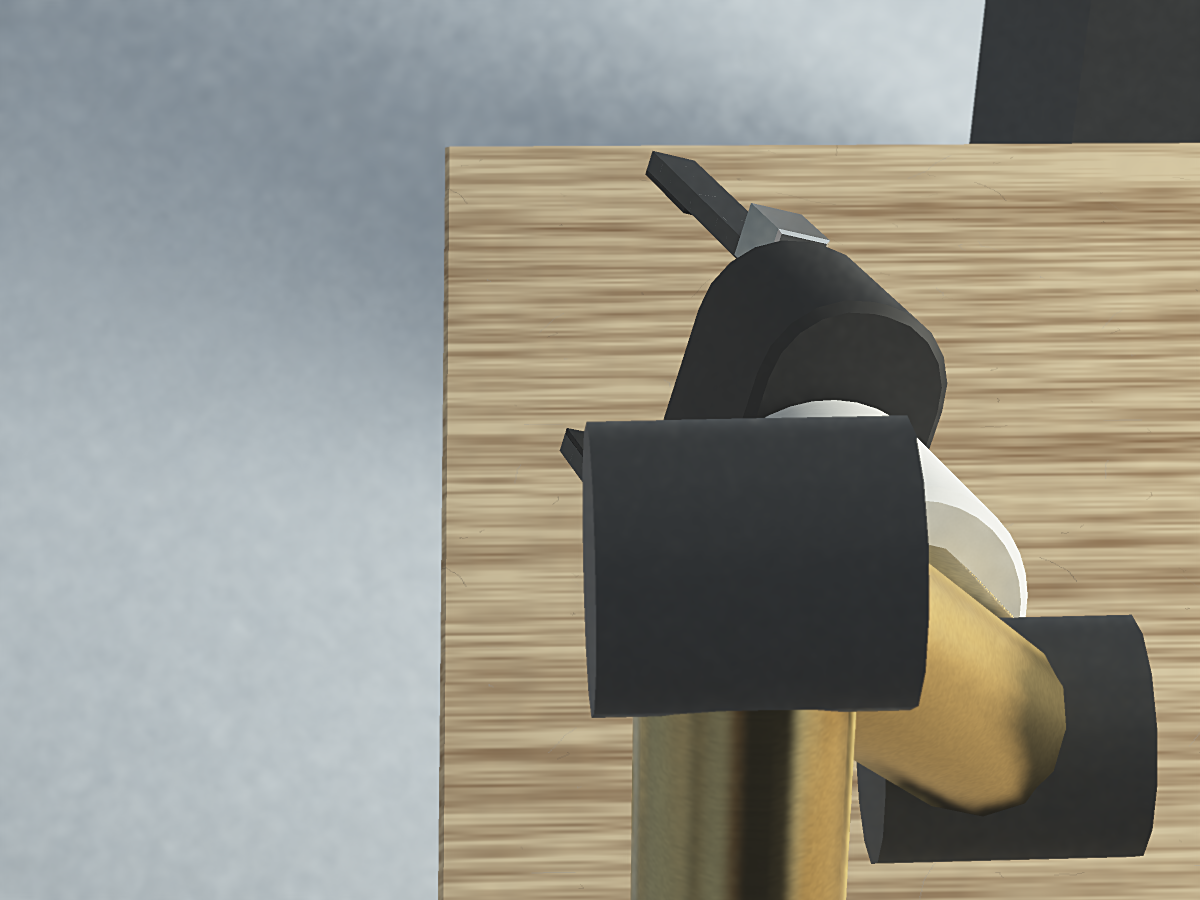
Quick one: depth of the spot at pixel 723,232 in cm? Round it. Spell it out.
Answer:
one hundred one centimetres
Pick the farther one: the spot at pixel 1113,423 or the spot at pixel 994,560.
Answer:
the spot at pixel 1113,423
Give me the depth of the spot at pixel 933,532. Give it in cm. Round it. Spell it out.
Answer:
eighty-six centimetres
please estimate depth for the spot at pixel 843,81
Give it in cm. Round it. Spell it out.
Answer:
two hundred seventy-three centimetres
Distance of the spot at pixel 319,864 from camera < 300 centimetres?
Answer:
yes
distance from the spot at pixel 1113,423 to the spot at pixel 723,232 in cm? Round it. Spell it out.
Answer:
forty-one centimetres
